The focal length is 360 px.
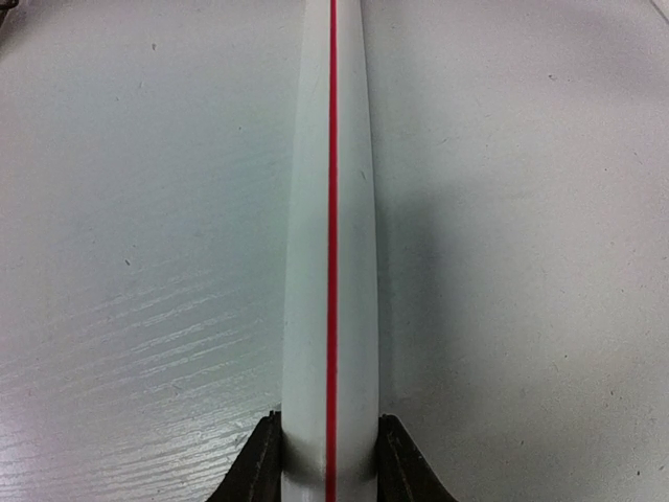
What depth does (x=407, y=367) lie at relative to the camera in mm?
99

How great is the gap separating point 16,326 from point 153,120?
0.096 metres

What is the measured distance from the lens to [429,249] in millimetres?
110

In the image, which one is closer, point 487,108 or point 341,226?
point 341,226

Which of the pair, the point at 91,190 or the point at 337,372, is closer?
the point at 337,372

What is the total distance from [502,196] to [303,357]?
0.087 m

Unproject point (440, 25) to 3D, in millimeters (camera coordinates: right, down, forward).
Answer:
(56, -110, 146)

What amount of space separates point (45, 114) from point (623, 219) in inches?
10.43

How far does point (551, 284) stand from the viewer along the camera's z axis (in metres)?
0.107

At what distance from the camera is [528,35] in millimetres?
150

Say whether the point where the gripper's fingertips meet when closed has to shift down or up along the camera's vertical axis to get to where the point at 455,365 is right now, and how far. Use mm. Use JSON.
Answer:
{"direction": "up", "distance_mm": 17}

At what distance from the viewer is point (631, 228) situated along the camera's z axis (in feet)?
0.379

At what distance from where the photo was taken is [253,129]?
12.2 cm

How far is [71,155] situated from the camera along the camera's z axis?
0.389ft

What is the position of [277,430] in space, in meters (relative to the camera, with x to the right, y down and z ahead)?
(-0.012, 0.045, 0.082)

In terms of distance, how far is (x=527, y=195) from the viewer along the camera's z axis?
11.8 centimetres

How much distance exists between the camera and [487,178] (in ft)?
0.391

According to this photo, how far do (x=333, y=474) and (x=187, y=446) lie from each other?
0.044m

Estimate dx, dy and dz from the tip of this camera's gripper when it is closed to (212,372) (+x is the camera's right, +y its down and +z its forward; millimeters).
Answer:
(-35, -16, 3)

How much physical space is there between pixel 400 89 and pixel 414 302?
0.084 metres

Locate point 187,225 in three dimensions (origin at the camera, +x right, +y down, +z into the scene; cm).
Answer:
(-4.5, -0.9, 11.0)

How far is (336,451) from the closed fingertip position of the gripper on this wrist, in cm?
1.3

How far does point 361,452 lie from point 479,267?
2.63 inches

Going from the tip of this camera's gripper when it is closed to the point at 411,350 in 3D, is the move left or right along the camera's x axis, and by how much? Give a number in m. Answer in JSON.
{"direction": "right", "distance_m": 0.022}
